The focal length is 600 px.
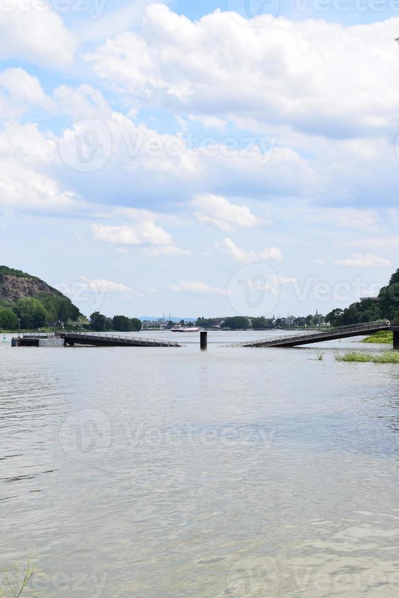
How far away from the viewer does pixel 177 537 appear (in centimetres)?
1495

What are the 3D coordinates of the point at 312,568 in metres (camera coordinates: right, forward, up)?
(2.45, 13.08, -5.86)

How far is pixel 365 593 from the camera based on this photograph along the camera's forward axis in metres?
11.8

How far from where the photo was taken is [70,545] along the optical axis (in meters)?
14.3

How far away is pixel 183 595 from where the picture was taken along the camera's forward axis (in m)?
11.8

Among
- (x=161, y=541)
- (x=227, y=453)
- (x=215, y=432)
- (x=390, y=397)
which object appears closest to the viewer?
(x=161, y=541)

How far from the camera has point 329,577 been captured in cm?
1260

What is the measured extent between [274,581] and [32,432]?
19345 mm

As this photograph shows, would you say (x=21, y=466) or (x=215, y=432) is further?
(x=215, y=432)

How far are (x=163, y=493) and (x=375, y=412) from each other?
2136 cm

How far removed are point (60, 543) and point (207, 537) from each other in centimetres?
356

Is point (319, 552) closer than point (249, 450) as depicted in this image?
Yes

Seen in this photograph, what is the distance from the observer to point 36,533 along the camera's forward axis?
15.1 metres

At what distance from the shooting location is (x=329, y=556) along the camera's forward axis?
45.1ft

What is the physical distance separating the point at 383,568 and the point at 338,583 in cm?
135

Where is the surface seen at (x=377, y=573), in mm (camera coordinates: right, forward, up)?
(3785, 12750, -5830)

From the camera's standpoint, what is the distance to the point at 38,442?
2662 centimetres

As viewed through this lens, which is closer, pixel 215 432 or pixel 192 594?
pixel 192 594

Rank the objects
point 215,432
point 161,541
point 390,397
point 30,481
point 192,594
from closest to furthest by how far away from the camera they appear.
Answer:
point 192,594, point 161,541, point 30,481, point 215,432, point 390,397

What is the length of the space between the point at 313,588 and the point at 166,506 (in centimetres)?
619

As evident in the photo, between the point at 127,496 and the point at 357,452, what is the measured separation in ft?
34.5

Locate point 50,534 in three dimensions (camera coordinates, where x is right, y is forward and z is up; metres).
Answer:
(-3.74, 15.07, -5.90)

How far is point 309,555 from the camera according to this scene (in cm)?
1377
